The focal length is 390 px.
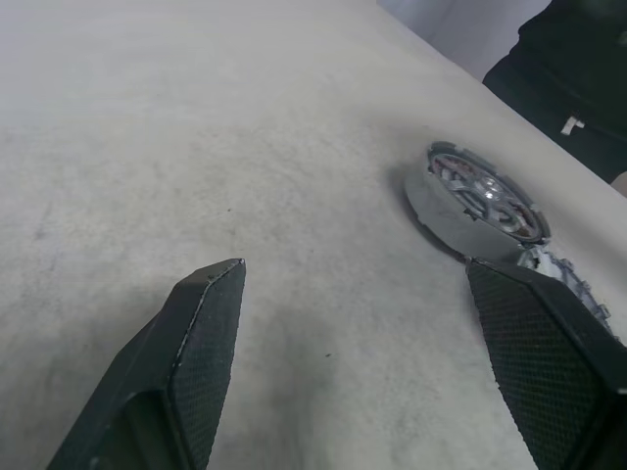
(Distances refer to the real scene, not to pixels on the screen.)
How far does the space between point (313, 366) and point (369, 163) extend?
130mm

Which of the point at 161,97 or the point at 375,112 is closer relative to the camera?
the point at 161,97

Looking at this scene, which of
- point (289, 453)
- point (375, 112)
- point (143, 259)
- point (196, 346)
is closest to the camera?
point (196, 346)

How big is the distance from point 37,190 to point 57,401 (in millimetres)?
67

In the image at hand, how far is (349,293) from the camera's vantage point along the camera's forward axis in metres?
0.14

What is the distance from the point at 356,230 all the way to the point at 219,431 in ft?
0.33

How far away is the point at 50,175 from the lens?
117mm

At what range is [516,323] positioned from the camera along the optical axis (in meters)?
0.08

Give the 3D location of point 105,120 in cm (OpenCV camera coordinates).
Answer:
(-7.8, -4.4, 14.4)

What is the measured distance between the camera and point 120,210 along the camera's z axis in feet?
0.39

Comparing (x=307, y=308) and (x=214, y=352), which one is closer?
(x=214, y=352)

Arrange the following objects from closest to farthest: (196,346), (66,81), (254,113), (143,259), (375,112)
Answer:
1. (196,346)
2. (143,259)
3. (66,81)
4. (254,113)
5. (375,112)

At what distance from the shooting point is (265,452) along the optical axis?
0.278ft

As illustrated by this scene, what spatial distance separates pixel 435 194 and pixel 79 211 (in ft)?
0.46

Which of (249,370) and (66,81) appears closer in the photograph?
(249,370)

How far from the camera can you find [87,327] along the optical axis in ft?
0.28

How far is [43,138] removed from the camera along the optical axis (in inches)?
4.95

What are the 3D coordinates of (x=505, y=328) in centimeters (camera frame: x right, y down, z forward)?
(4.1, 1.9, 8.1)

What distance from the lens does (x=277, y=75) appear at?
0.23m

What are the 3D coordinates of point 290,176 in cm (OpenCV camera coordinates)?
(-1.0, -2.7, 16.9)

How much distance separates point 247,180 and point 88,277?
0.07 metres

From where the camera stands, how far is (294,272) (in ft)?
0.43

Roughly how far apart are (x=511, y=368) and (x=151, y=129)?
146 mm
